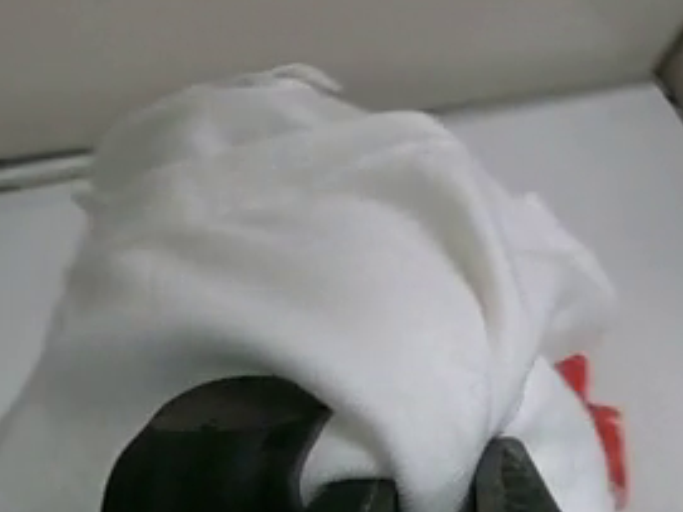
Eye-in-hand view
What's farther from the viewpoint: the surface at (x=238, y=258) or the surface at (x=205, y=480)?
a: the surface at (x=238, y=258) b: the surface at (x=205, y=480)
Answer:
a: the surface at (x=238, y=258)
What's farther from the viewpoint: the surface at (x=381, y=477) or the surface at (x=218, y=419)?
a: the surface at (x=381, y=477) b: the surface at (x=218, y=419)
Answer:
b: the surface at (x=218, y=419)
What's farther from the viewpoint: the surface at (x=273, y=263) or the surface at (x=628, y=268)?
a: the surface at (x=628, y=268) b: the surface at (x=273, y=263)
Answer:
a: the surface at (x=628, y=268)
